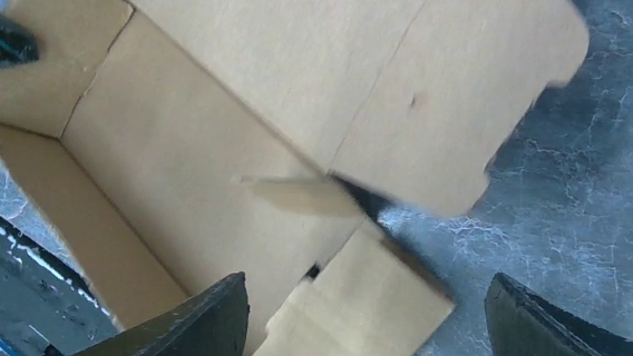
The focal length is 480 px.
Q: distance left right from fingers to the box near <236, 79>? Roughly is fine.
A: Left 2 inches.
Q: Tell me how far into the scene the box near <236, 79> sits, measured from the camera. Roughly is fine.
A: 7 inches.
